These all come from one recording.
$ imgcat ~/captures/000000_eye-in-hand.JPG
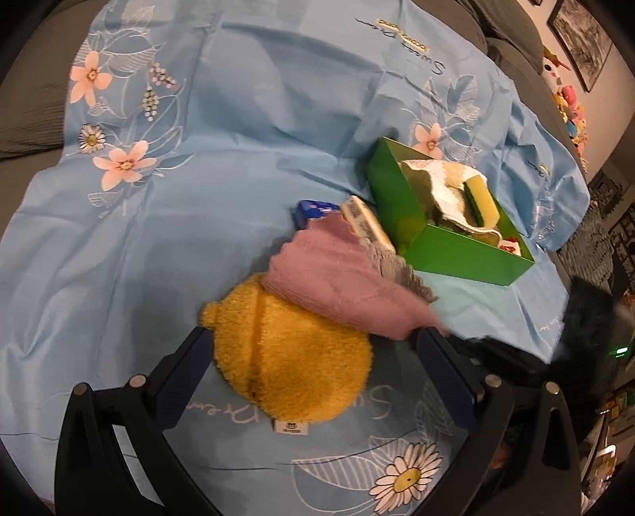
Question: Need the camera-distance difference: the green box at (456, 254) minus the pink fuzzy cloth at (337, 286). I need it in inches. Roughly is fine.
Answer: 4in.

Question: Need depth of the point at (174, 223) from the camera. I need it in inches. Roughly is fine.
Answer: 8in.

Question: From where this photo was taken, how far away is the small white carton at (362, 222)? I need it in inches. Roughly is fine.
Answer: 9in.

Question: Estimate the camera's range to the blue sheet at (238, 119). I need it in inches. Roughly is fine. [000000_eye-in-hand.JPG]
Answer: 12in.

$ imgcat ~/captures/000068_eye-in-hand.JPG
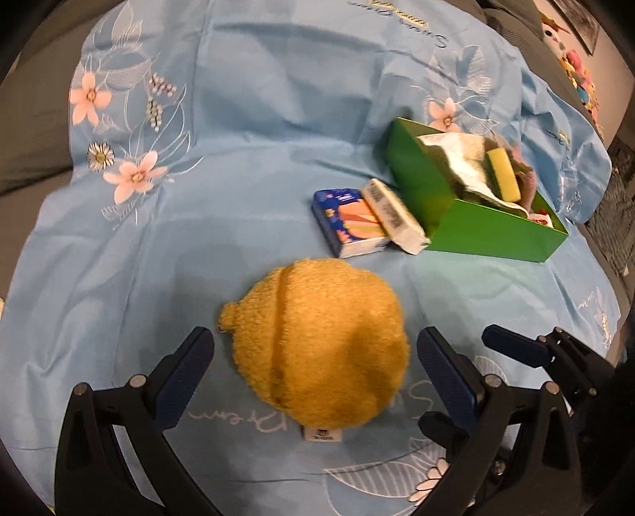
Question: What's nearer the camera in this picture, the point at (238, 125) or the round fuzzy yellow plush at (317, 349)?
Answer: The round fuzzy yellow plush at (317, 349).

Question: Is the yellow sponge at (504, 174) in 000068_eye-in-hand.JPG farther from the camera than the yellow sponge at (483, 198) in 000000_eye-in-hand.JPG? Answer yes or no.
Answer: No.

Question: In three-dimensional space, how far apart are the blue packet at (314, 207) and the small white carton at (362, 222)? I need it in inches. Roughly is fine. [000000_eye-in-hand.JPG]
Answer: 2in.

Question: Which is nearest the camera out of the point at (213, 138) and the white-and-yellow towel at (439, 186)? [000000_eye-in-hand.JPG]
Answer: The white-and-yellow towel at (439, 186).

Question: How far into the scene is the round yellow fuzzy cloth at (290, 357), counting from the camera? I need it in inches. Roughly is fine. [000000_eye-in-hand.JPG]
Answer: 6in.

